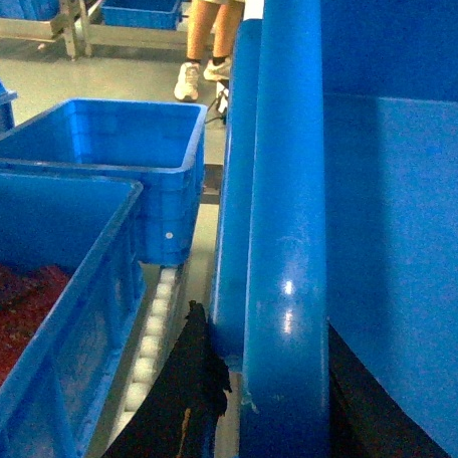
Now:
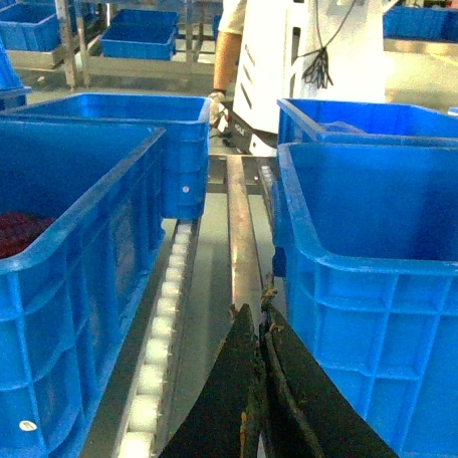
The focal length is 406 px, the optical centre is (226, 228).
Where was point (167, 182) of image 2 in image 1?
[149, 228]
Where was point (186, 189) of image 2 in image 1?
[169, 235]
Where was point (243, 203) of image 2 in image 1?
hidden
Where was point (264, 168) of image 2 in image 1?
hidden
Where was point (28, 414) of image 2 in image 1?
out of view
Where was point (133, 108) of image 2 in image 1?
[123, 117]
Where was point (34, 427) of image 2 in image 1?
out of view
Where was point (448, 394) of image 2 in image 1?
out of view
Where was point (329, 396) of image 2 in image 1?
on the gripper
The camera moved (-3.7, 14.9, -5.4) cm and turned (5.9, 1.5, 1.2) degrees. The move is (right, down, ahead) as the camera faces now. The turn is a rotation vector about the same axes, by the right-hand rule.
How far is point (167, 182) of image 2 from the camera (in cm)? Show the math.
Match in image 1: (149, 228)
Lens distortion: small
With the camera's turn undone = (149, 228) rotated by (-5.9, -1.5, -1.2) degrees = (138, 272)
Parallax in y = 272 - 182 = 90 px
Pixels from centre = 272 - 228 = 44 px
Depth = (focal length × move down - pixels from centre × move ahead) / parallax = (406 × 14.9 - 44 × (-5.4)) / 90 = (6049.4 - (-237.6)) / 90 = 6287 / 90 = 69.9 cm
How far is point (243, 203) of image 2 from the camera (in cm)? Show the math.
Match in image 1: hidden, so can't triangulate
Estimated depth ≈ 74.2 cm
